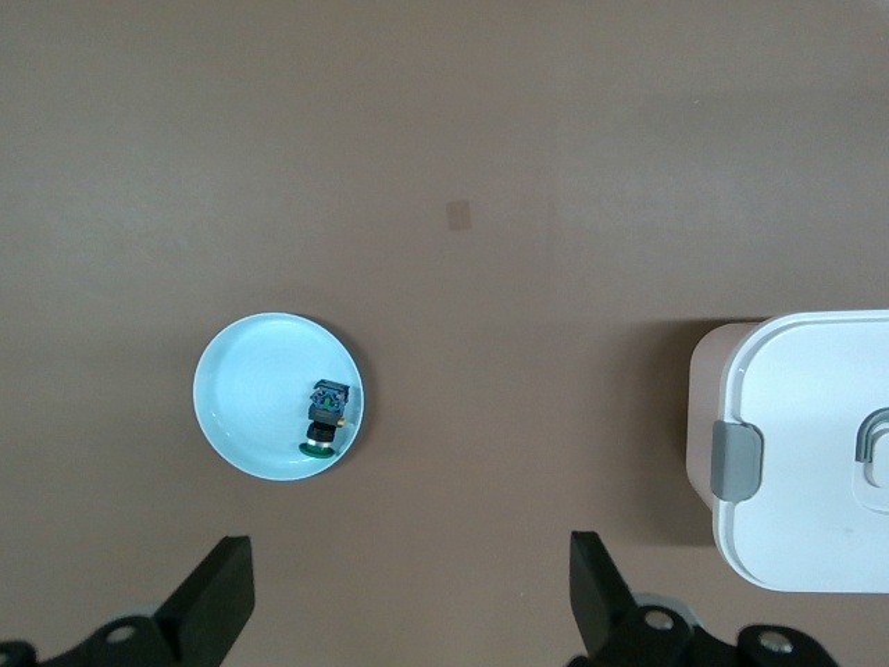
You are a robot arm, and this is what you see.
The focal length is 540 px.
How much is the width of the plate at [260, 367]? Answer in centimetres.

Just about 18.3 centimetres.

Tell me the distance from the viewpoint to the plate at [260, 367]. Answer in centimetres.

It's about 58.3 centimetres away.

